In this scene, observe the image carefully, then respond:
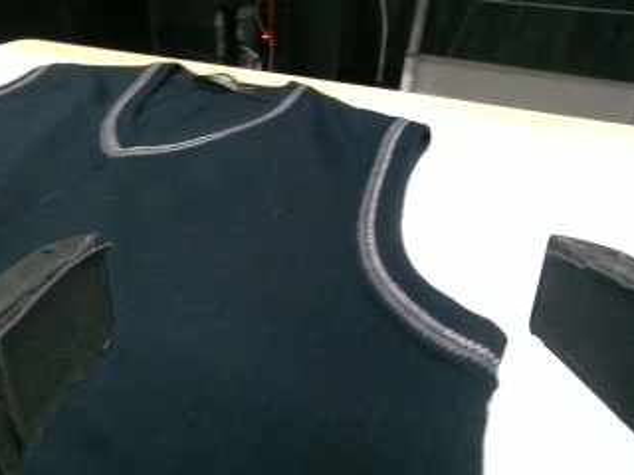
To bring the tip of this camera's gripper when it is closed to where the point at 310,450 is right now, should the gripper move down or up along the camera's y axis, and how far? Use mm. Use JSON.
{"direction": "down", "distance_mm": 62}

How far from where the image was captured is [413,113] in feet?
1.25

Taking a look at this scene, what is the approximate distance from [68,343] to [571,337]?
0.09 m

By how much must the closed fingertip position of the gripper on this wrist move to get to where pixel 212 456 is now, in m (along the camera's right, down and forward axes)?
(-0.033, 0.062, 0.019)

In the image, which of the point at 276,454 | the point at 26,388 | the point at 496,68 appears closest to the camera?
the point at 26,388

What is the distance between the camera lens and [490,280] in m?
0.21

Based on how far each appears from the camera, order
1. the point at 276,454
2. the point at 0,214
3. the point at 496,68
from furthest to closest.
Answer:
the point at 496,68 > the point at 0,214 > the point at 276,454

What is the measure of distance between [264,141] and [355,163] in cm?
7.0

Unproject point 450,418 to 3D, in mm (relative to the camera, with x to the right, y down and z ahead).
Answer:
(45, 61, 149)

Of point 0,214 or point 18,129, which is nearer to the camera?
point 0,214

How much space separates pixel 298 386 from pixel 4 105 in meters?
0.35

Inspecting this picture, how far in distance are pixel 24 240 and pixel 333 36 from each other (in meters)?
1.59

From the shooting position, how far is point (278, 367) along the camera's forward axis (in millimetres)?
159

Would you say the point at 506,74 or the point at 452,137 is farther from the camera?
the point at 506,74

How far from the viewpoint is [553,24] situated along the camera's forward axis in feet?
5.00

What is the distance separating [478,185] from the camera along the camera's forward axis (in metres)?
0.28

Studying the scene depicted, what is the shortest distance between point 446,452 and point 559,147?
271 mm

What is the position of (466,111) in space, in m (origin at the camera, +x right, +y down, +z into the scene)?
(0.142, -0.120, 0.421)

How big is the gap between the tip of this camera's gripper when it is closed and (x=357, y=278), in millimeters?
91

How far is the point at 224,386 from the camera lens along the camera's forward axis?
152mm

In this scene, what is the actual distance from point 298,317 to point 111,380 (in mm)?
75

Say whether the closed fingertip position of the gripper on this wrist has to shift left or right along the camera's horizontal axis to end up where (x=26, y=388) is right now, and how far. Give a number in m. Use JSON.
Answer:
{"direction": "left", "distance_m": 0.043}

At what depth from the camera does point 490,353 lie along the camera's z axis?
0.563ft

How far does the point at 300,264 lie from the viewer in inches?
8.14

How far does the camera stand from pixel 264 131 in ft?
1.06

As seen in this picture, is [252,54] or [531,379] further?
[252,54]

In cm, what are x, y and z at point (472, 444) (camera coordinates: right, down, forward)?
(5.1, 6.8, 14.4)
